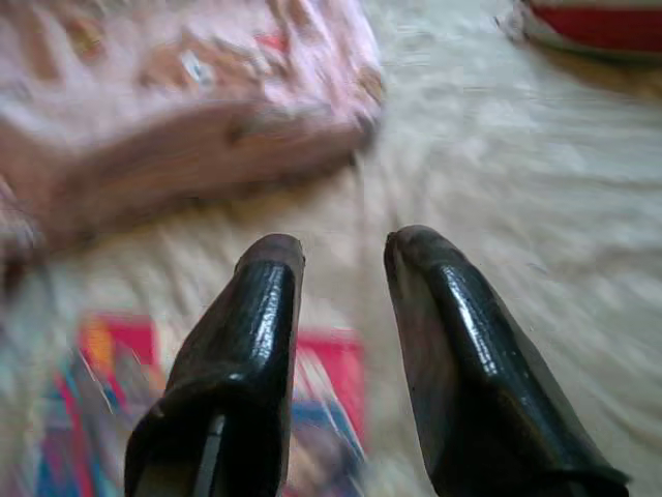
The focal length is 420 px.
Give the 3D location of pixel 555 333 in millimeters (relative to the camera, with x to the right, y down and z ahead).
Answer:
(162, 63, 289)

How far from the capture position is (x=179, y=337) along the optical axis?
26.1cm

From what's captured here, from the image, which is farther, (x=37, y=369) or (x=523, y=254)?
(x=523, y=254)

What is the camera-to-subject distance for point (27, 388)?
0.783ft

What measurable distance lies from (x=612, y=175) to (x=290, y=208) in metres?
0.336

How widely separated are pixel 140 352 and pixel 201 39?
44.8cm

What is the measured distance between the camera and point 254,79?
485mm

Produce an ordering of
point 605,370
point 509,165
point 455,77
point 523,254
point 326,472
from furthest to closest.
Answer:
point 455,77, point 509,165, point 523,254, point 605,370, point 326,472

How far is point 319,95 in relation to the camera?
441 mm

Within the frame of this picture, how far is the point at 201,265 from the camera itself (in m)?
0.312

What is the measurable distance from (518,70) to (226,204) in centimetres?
47.1

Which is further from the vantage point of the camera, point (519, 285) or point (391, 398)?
point (519, 285)

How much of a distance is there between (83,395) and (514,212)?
36.0 cm

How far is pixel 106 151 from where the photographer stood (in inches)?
12.68

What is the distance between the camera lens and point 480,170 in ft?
1.363

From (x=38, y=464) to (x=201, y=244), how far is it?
16.9 centimetres

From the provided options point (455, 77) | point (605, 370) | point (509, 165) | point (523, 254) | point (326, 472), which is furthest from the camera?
point (455, 77)

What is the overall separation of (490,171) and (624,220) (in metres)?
0.127

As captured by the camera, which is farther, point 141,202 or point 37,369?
point 141,202

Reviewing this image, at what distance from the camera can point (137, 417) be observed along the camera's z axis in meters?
0.223

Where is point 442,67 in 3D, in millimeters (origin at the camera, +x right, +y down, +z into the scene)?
(159, -246, 570)

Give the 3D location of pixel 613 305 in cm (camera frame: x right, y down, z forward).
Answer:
(21.6, 4.7, 30.7)

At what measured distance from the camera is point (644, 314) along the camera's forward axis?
30.3 cm
